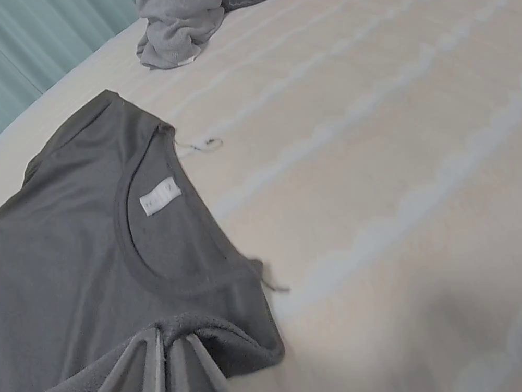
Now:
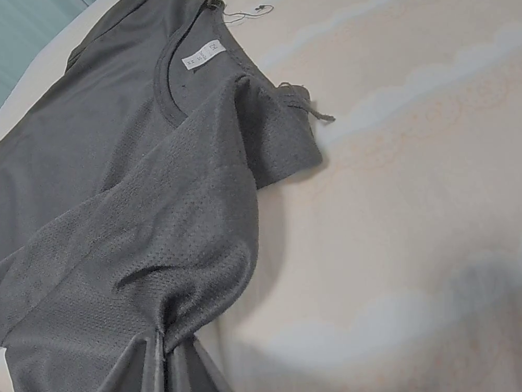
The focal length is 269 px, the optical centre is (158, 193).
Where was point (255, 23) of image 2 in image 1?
[207, 160]
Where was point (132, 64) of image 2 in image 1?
[90, 193]
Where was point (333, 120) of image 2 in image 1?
[288, 291]
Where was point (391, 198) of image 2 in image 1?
[341, 368]
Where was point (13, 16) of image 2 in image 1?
out of view
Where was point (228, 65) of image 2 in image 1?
[185, 212]
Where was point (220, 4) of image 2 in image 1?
[171, 130]
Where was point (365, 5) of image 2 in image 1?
[311, 143]
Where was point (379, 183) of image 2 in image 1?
[330, 355]
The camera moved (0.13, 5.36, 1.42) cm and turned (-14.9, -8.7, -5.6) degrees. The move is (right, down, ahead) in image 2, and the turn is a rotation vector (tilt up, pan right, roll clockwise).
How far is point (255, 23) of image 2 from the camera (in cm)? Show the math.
In image 1: (207, 160)
Lens distortion: too large to triangulate
Estimated depth ≈ 17.5 cm
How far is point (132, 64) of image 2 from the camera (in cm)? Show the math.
In image 1: (90, 193)
Lens distortion: too large to triangulate
Estimated depth ≈ 25.8 cm
